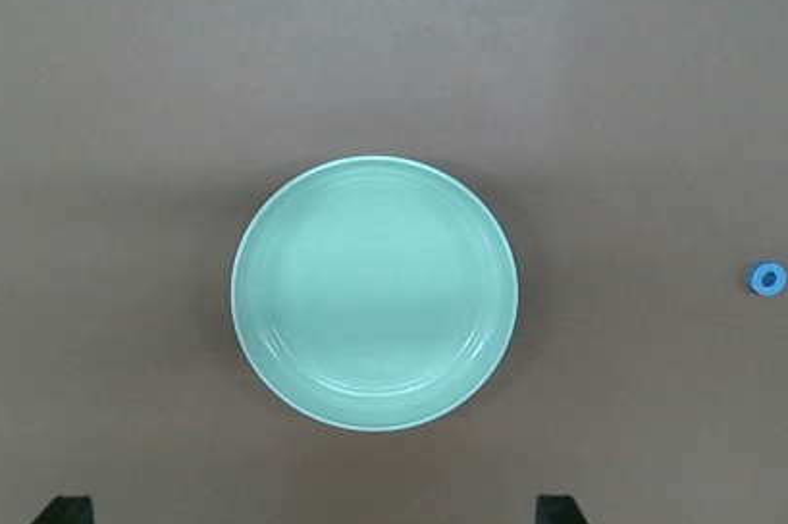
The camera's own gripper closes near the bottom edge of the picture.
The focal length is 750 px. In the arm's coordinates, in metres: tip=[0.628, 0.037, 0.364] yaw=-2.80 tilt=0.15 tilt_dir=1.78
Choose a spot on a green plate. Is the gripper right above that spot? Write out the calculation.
Green plate: at (372, 288)
Where the gripper would land: (359, 196)
Gap right in the picture ≈ 0.008 m
Gap up in the picture ≈ -0.067 m
Picture right, in the arm's axes = (cos(yaw), sin(yaw)) = (cos(-2.80), sin(-2.80)) = (-0.942, -0.335)
Picture up, in the arm's axes = (-sin(yaw), cos(yaw)) = (0.335, -0.942)
Move = gap right × picture right + gap up × picture up = 0.008 × (-0.942, -0.335) + (-0.067) × (0.335, -0.942) = (-0.030, 0.060) m
New position = tip + move = (0.628, 0.037) + (-0.030, 0.060) = (0.598, 0.097) m
Distance to move = √((-0.030)² + 0.060²) = 0.067 m
Lined up (within 0.02 m)? 0.067 ≥ 0.02, so no
